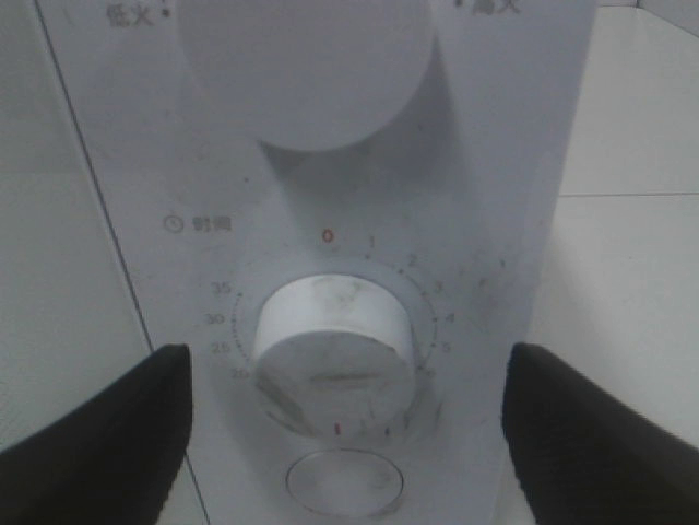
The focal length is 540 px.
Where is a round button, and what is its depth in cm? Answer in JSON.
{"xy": [343, 480], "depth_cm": 16.9}
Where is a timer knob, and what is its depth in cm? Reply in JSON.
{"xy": [334, 333], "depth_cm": 11.3}
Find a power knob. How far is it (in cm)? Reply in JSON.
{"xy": [306, 65], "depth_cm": 8.3}
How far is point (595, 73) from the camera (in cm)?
63.4
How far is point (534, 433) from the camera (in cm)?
10.5
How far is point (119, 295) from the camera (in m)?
0.13
